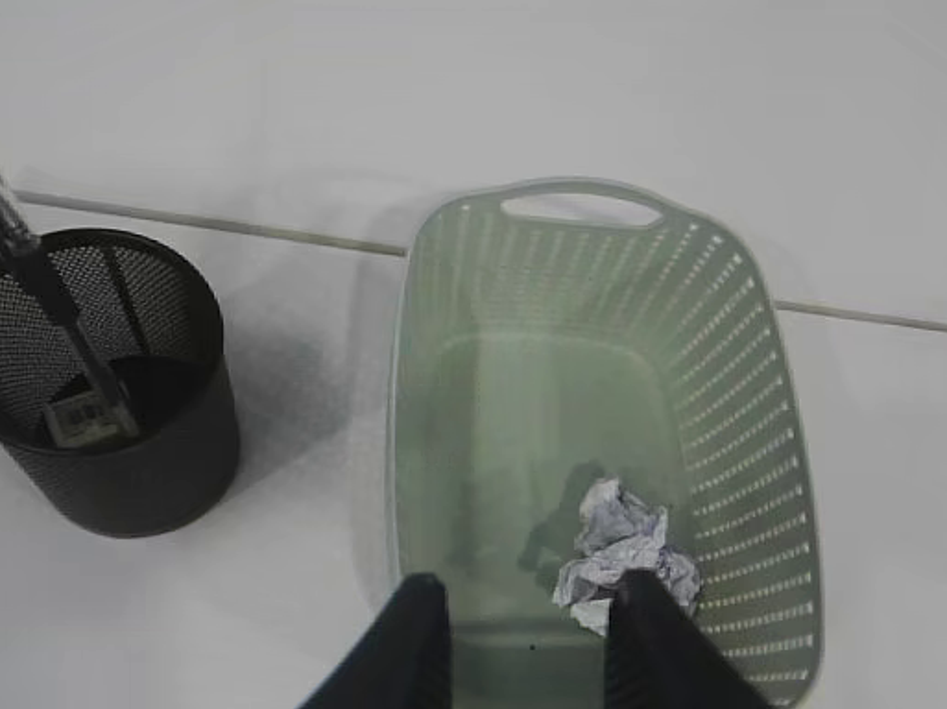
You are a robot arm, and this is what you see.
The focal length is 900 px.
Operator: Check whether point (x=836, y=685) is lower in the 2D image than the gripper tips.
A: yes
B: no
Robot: A
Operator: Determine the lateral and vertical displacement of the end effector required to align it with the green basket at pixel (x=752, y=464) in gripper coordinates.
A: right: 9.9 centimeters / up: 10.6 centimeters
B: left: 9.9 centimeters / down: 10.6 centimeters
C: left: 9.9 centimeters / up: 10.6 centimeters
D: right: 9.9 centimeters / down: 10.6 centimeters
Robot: D
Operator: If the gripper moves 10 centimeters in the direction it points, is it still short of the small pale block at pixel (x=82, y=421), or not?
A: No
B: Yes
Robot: B
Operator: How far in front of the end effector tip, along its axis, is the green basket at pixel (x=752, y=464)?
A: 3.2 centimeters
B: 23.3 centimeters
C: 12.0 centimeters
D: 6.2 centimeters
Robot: B
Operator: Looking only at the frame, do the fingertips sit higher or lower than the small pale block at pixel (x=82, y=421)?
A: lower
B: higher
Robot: A
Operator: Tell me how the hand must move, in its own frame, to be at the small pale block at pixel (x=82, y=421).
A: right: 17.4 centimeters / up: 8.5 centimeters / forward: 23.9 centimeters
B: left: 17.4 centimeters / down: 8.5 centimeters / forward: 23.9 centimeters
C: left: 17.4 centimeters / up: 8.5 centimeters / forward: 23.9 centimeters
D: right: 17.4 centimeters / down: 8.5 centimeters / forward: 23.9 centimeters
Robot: B
